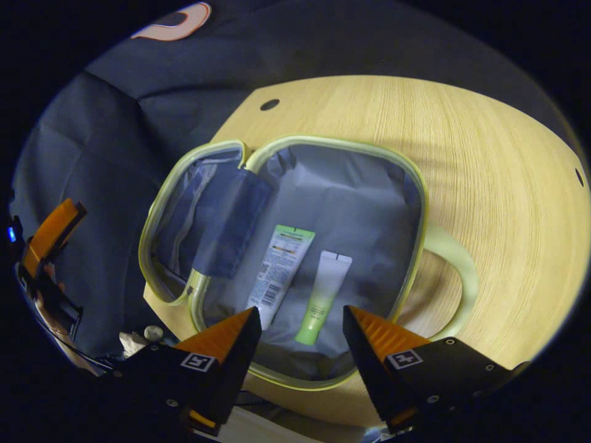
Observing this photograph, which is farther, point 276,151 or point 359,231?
point 276,151

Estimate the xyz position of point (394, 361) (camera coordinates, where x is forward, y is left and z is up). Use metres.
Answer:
(0.053, -0.040, -0.064)

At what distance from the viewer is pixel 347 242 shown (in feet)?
0.71

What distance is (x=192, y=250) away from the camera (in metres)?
0.28

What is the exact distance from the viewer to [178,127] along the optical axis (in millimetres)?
581

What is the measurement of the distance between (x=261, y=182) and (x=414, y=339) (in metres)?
0.25

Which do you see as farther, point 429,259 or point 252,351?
point 429,259

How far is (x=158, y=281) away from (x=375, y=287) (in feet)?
1.04

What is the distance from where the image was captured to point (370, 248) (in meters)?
0.20

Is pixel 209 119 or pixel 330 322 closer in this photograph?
pixel 330 322

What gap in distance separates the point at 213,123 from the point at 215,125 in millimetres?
13

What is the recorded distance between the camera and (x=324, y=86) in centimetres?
35.9

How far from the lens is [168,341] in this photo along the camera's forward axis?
25.36 inches

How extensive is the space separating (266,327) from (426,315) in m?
0.20

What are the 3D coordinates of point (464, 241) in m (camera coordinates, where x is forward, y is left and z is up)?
(0.174, -0.206, -0.025)

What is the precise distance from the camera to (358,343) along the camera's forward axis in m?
0.09

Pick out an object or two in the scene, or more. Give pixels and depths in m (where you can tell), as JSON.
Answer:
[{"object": "pale green tube", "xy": [325, 295], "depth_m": 0.198}, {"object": "open suitcase", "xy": [422, 203], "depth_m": 0.149}, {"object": "white-and-green tube", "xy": [281, 266], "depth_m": 0.231}, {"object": "counter", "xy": [492, 160]}]

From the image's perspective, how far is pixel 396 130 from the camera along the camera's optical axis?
25.7 centimetres
